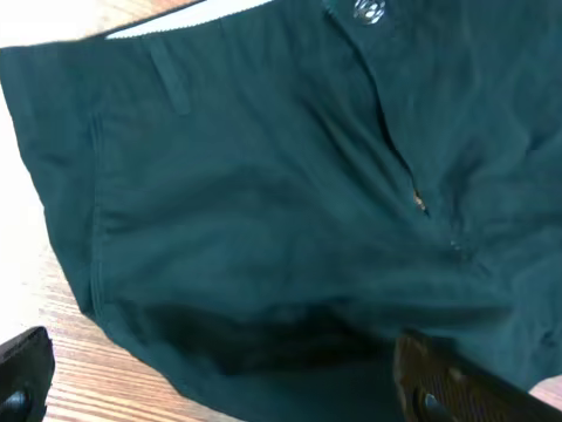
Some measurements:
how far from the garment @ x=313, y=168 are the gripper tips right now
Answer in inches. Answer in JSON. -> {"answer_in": 7.6}
